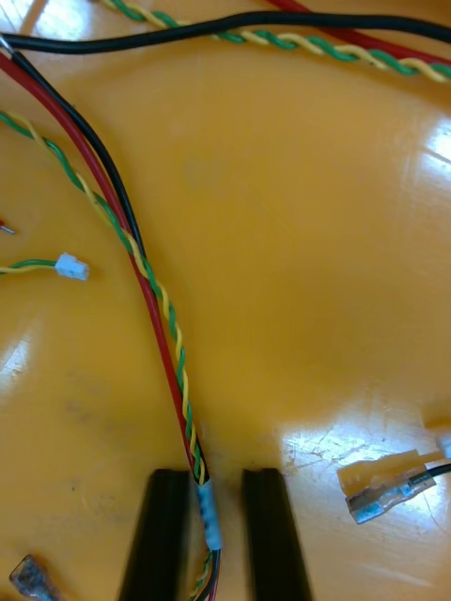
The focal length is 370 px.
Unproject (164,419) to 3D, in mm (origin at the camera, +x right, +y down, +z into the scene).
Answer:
(-13, 30, 92)

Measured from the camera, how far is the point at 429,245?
0.247 ft

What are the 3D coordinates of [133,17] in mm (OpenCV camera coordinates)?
(-14, -48, 62)

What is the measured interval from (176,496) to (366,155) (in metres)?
0.09

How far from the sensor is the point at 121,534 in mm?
108

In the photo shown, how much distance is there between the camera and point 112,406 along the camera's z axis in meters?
0.09

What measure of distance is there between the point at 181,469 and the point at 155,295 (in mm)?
50

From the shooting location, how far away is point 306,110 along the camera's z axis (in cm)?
6.7

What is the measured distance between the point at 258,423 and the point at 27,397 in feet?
0.19

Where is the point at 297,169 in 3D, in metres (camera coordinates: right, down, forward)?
(0.015, -0.025, 0.071)

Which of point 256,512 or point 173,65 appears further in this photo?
point 256,512

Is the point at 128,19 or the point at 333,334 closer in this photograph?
the point at 128,19

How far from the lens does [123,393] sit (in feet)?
0.29

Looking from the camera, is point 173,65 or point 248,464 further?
point 248,464

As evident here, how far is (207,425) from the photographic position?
0.304 ft

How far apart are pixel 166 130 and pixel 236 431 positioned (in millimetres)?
71

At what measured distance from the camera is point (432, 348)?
8.3 cm

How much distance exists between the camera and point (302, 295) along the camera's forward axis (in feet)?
0.26

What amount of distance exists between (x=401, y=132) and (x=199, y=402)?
71 mm

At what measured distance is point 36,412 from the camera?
93 millimetres

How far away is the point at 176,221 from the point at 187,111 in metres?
0.02
